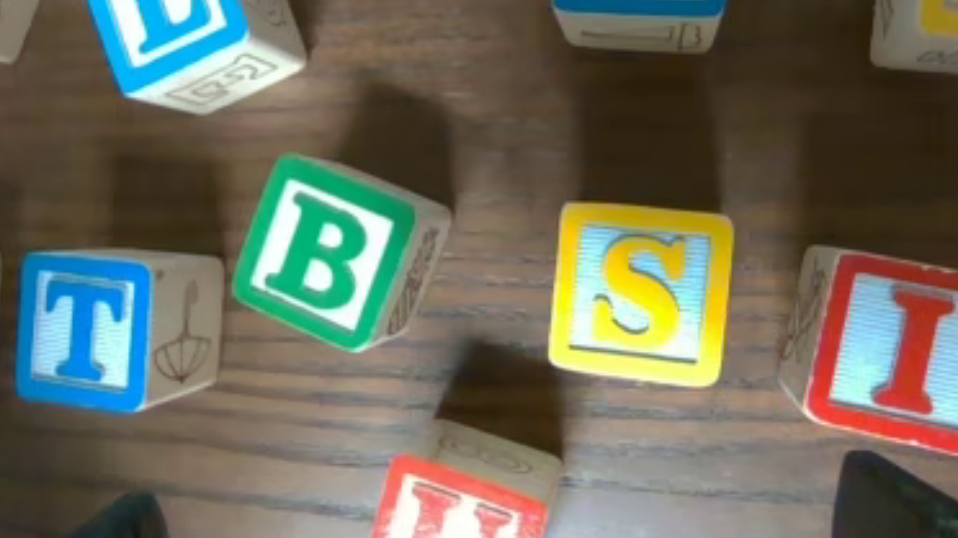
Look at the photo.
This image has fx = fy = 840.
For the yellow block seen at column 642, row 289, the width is 3.0 centimeters.
